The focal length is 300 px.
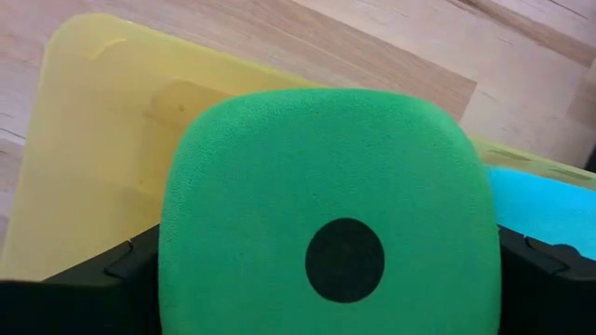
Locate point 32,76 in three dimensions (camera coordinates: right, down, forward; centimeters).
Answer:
(-15.0, -5.0, 17.0)

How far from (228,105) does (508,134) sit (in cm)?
18.1

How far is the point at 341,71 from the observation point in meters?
0.173

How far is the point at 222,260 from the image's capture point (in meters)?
0.062

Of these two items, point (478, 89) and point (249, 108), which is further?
point (478, 89)

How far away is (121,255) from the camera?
6.7 centimetres

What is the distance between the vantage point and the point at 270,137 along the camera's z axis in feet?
0.209

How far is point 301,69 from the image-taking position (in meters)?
0.173

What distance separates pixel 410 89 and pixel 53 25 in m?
0.203

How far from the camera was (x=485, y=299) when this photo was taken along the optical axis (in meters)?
0.065

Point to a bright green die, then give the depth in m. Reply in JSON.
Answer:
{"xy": [325, 214], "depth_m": 0.063}

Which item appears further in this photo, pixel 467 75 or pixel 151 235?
pixel 467 75

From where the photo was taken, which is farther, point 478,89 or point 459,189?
point 478,89

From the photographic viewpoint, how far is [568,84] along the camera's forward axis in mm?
177

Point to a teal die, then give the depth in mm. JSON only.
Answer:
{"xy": [549, 209], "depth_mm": 106}

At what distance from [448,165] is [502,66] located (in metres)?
0.152

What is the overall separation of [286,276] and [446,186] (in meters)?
0.039

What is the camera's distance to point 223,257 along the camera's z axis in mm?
62

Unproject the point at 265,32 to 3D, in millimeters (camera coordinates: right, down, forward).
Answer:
(-17, -75, 170)
